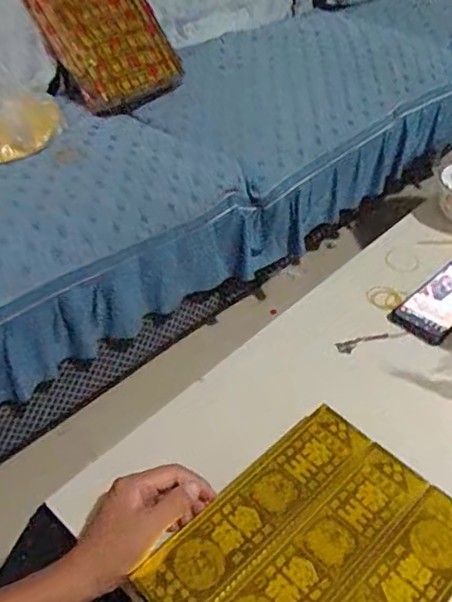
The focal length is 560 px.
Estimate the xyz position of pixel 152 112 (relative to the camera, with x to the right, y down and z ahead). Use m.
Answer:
(-0.186, -0.492, 1.525)

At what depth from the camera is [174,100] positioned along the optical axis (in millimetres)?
1476

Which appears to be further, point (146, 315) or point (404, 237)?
point (146, 315)

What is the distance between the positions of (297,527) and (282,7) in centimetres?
194.5

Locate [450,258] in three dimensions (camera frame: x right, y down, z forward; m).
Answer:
(0.334, -0.061, 0.801)

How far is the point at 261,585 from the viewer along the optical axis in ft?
1.474

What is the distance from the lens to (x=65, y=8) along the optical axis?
52.00 inches

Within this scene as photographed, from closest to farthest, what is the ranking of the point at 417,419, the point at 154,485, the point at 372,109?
the point at 154,485
the point at 417,419
the point at 372,109

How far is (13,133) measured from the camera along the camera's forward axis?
118.7 cm

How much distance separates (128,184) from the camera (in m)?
1.110

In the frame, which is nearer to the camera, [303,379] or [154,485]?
[154,485]

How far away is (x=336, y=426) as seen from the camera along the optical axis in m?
0.560

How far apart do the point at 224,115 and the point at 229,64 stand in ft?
0.699

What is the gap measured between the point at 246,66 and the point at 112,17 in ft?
1.115

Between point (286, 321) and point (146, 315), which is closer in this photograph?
point (286, 321)

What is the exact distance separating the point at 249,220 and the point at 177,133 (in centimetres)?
29.5

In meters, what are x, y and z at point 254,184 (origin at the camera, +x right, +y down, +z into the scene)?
(0.072, -0.262, 1.295)

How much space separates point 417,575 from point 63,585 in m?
0.289

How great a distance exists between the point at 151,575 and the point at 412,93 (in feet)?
4.722

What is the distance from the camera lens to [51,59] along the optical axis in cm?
140.2

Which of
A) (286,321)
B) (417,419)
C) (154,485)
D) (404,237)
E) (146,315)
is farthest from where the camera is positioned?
(146,315)

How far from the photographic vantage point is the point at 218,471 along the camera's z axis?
61.6 cm

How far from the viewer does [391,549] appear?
18.21 inches
